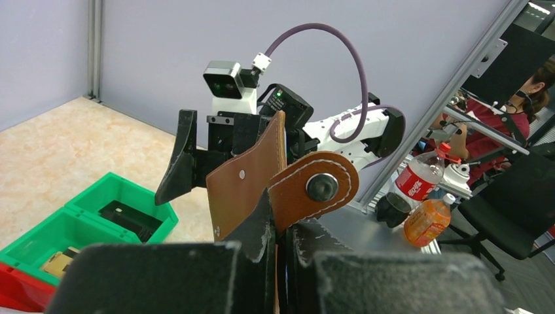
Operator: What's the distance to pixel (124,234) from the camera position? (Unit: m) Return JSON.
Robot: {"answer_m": 0.525}
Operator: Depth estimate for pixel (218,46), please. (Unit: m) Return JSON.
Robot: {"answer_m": 0.826}
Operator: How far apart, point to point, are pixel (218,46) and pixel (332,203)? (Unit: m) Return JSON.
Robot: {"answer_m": 0.832}
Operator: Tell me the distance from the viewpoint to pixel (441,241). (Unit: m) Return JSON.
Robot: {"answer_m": 2.430}
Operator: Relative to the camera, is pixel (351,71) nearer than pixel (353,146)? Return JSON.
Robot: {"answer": false}
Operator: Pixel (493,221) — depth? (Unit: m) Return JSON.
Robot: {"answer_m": 2.201}
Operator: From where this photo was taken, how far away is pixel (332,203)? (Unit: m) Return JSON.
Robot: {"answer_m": 0.093}
